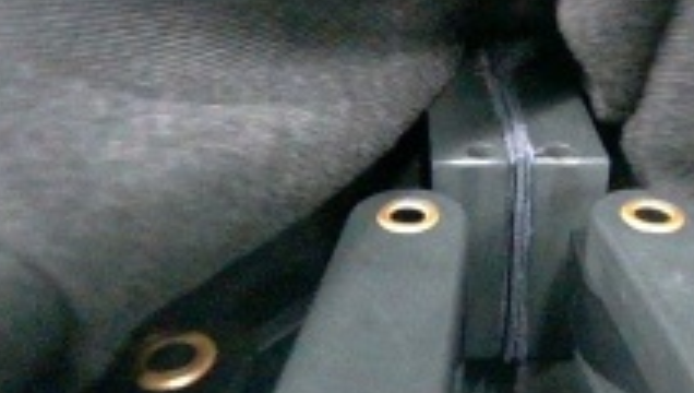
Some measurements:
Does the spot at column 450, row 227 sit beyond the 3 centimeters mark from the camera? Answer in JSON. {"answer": true}
